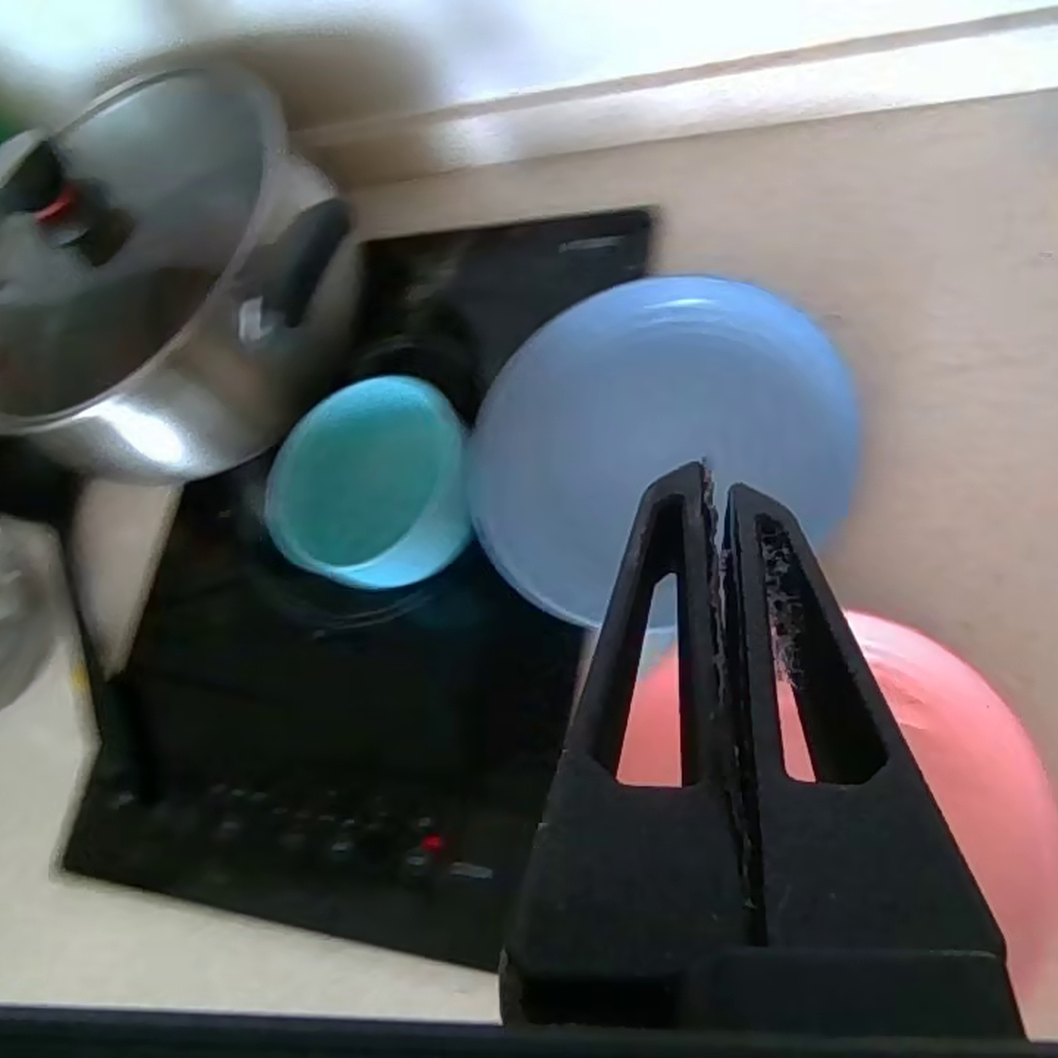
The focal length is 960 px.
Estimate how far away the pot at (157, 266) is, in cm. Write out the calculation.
Real size ≈ 25.8 cm
Opposite edges: (114, 477), (199, 70)
Size in pixels = √((199 - 114)² + (477 - 70)²) = 416 px
Depth = focal length × real size / size in pixels = 960 × 25.8 / 416 = 59.5 cm
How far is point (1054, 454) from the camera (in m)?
0.435
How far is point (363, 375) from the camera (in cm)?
58.8
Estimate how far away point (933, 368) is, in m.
0.469
